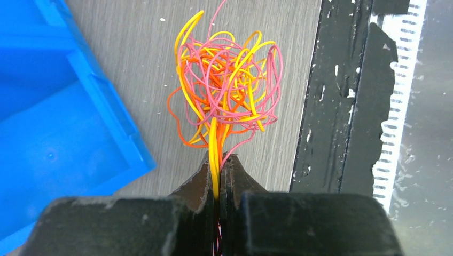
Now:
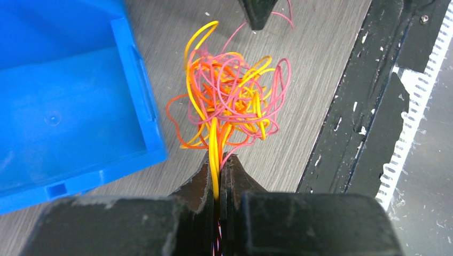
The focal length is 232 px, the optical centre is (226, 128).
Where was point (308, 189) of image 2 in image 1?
[305, 166]
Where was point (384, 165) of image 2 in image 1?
[383, 123]
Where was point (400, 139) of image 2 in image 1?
[395, 92]
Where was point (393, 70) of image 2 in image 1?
[371, 20]
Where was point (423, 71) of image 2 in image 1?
[407, 12]
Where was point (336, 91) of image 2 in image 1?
[312, 60]
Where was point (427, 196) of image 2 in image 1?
[439, 145]
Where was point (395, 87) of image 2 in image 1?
[377, 38]
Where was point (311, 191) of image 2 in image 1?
[309, 167]
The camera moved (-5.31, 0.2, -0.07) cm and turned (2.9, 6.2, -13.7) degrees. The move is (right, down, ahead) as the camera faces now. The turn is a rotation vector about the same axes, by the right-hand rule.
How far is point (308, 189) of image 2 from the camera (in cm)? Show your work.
Same point in image 1: (305, 166)
Lens distortion: small
Without the rotation = (305, 166) rotated by (-2.9, -6.2, 13.7) degrees = (267, 191)
Parallax in x = 267 - 308 = -41 px
Pixels from centre = 267 - 226 = 41 px
Depth = (focal length * move right - pixels from centre * move ahead) / parallax = (232 * (-5.31) - 41 * (-0.07)) / (-41) = (-1231.92 - (-2.87)) / (-41) = -1229.05 / (-41) = 30.0 cm
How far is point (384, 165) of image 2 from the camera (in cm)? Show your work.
Same point in image 1: (383, 123)
Lens distortion: small
Without the rotation = (383, 123) rotated by (-2.9, -6.2, 13.7) degrees = (345, 167)
Parallax in x = 345 - 384 = -39 px
Pixels from centre = 345 - 226 = 119 px
Depth = (focal length * move right - pixels from centre * move ahead) / parallax = (232 * (-5.31) - 119 * (-0.07)) / (-39) = (-1231.92 - (-8.33)) / (-39) = -1223.59 / (-39) = 31.4 cm
